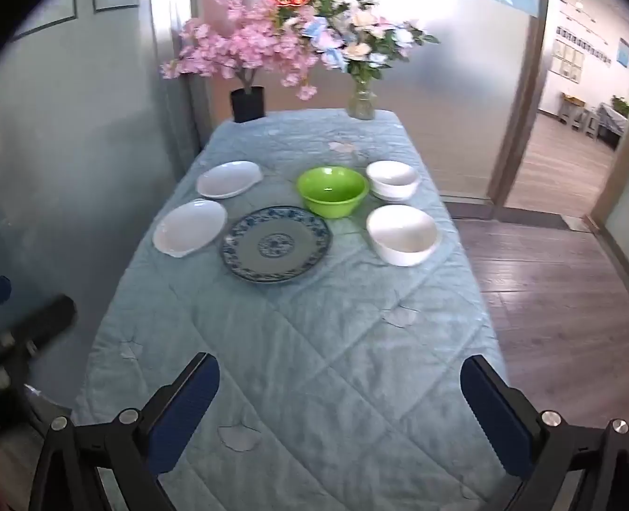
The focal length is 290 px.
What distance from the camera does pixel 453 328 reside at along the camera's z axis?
1.128 ft

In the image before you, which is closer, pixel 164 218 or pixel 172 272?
pixel 172 272

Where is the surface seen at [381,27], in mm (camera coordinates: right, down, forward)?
(165, -628, 590)

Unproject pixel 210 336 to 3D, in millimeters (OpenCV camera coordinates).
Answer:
(-141, 106, 361)

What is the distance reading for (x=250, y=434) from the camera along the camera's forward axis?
0.882 feet

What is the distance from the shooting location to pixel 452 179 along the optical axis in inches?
49.25

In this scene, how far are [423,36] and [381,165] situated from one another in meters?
0.548

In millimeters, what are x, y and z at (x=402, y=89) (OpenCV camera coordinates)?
(328, -657, 962)

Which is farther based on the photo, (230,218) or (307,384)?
(230,218)

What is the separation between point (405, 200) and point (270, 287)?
321 mm

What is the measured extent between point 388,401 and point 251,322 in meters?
0.202

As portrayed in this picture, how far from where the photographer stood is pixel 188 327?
37.0cm

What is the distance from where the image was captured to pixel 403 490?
8.35 inches

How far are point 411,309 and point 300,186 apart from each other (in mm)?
294

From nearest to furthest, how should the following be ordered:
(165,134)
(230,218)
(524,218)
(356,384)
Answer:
(356,384), (230,218), (165,134), (524,218)

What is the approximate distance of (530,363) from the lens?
741 millimetres

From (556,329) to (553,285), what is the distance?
0.821ft

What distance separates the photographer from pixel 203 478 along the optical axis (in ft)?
0.749

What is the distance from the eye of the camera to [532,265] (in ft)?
3.449

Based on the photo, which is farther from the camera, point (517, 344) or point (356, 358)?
point (517, 344)

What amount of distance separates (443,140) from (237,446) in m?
1.287

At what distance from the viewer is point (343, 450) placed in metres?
0.253

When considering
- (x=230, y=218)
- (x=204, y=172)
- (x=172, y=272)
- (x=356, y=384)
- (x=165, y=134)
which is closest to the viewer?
(x=356, y=384)
